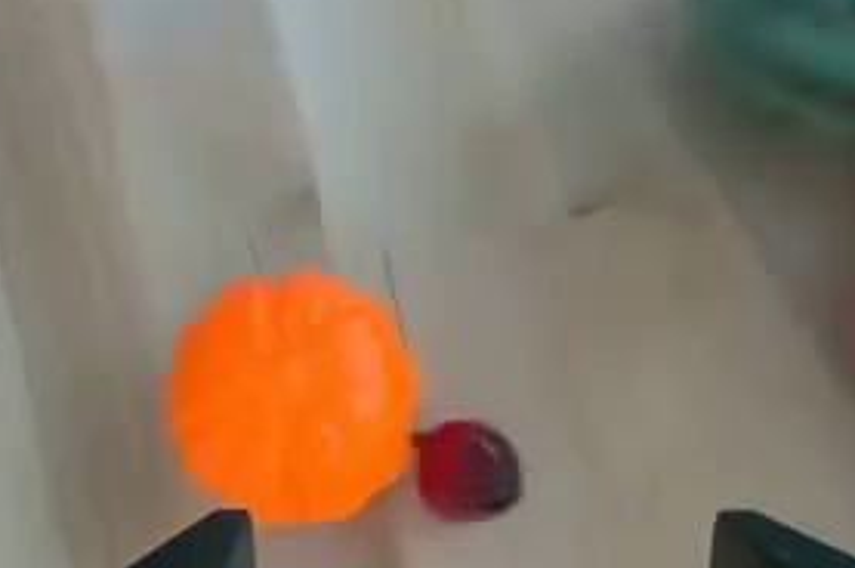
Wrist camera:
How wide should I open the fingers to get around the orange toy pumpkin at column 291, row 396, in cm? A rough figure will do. roughly 5 cm
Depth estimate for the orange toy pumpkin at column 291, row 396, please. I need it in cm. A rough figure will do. roughly 19 cm
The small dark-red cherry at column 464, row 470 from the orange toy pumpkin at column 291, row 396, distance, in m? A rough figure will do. roughly 0.04 m
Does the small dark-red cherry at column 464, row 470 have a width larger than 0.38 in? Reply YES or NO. YES
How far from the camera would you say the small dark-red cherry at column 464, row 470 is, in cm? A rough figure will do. roughly 21 cm
